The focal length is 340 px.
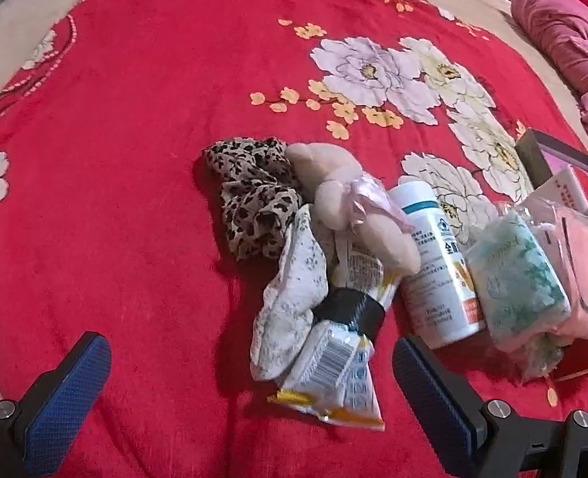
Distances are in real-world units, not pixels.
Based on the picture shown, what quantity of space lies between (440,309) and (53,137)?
0.30m

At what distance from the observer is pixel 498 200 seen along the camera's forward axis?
11.71 inches

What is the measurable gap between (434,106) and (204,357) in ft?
1.17

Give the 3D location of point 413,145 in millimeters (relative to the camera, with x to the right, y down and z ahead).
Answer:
(115, -88, 304)

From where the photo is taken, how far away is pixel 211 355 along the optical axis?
0.570 feet

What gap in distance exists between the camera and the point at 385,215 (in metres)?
0.17

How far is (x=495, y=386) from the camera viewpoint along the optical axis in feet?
0.66

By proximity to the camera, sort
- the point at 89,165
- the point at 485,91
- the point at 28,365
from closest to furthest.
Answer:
the point at 28,365
the point at 89,165
the point at 485,91

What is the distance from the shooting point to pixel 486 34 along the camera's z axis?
0.58m

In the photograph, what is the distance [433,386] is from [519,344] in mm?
129

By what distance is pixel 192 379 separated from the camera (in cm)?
16.6

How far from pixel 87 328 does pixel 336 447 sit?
6.12 inches

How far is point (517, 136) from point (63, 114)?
54.3 centimetres

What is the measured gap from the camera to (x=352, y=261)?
0.580 feet

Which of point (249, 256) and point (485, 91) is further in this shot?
point (485, 91)

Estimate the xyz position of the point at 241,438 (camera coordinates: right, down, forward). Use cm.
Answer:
(-2.6, 10.6, 15.9)

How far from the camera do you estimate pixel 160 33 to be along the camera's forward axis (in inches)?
12.14

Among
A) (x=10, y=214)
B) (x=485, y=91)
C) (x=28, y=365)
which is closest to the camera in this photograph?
(x=28, y=365)

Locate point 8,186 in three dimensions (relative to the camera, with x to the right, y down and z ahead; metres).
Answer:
(-0.197, -0.037, 0.175)

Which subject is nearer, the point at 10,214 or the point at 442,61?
the point at 10,214

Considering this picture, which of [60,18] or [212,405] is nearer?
[212,405]

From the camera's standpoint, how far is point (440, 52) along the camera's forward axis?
442 mm

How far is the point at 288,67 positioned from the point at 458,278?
25.8 cm
